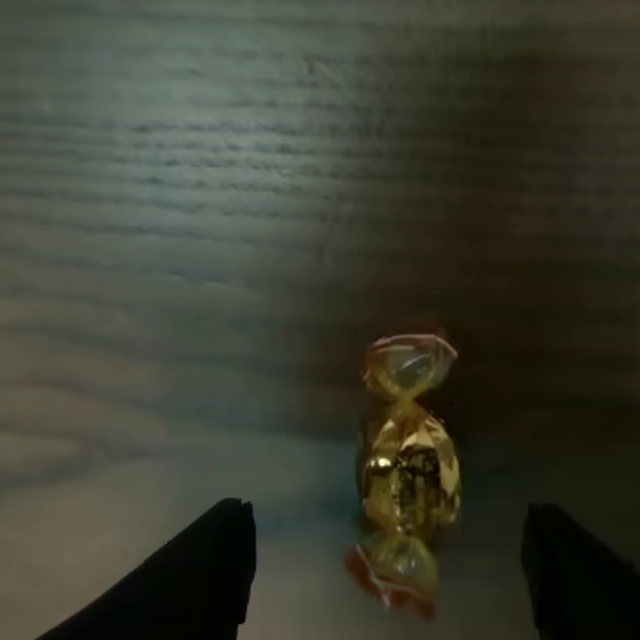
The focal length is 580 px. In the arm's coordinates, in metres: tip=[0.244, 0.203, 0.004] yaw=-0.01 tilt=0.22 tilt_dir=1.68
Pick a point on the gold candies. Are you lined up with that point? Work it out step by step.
Gold candies: pixel (408, 472)
Going straight down, the gripper lands at: (398, 504)
Offset right in the image ≈ 0.002 m
Offset up in the image ≈ 0.008 m
Image right, in the arm's axes = (cos(yaw), sin(yaw)) = (cos(-0.01), sin(-0.01)) = (1.000, -0.010)
Image up, in the arm's axes = (-sin(yaw), cos(yaw)) = (0.010, 1.000)
Move = offset right × image right + offset up × image up = 0.002 × (1.000, -0.010) + 0.008 × (0.010, 1.000) = (0.002, 0.008) m
New position = tip + move = (0.244, 0.203) + (0.002, 0.008) = (0.246, 0.211) m
Length of the move = √(0.002² + 0.008²) = 0.008 m
Lined up (within 0.02 m)? 0.008 < 0.02, so yes
